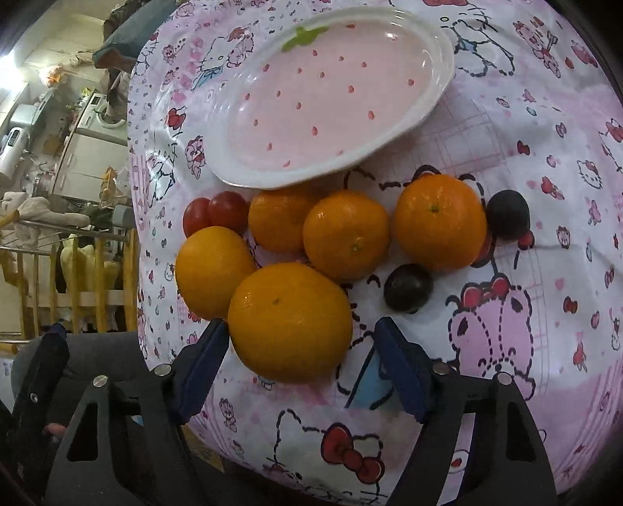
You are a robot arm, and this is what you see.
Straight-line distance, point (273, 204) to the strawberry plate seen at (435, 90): 4.2 inches.
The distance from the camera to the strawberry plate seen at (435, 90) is 3.2 inches.
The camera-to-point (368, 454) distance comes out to 3.7 inches.
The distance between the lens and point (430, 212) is 3.2 inches.
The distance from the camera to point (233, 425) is 5.7 inches.
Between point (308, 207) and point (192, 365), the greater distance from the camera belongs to point (308, 207).
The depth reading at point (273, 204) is 4.9 inches.
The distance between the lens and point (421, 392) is 2.4 inches.
